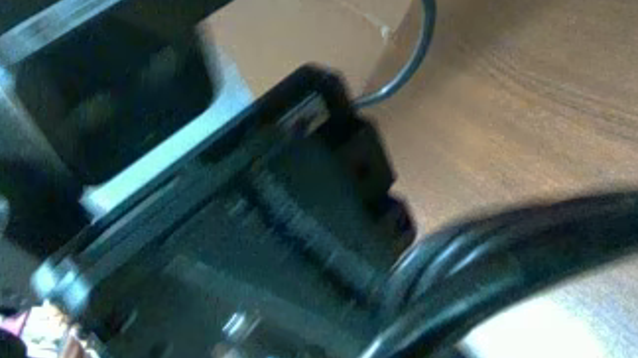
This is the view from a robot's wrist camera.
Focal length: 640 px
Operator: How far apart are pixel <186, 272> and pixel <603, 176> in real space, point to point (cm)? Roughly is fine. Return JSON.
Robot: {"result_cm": 47}
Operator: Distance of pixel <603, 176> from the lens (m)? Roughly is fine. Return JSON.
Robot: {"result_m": 0.53}
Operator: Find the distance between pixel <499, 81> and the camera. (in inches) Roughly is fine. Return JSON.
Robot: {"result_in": 28}
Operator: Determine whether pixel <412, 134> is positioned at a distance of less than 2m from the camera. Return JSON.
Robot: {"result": true}
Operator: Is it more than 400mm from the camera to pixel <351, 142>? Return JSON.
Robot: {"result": false}
